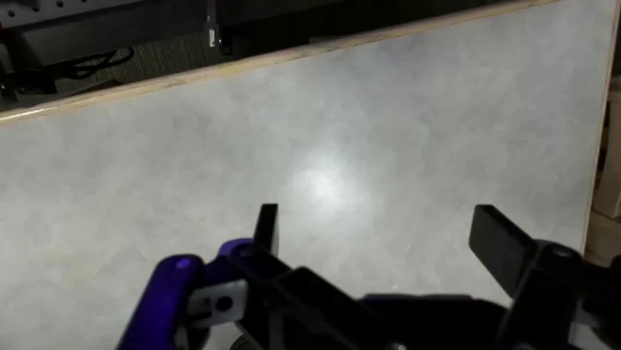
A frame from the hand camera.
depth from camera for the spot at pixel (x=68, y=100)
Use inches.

Maybe 16.0 in.

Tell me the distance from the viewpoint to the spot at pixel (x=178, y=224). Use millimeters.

It's 485 mm away.

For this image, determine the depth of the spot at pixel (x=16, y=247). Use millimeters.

Around 458 mm.

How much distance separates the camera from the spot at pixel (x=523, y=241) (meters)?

Looks like 0.127 m.

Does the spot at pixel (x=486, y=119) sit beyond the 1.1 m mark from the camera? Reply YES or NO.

NO

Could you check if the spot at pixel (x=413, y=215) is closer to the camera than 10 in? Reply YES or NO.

NO

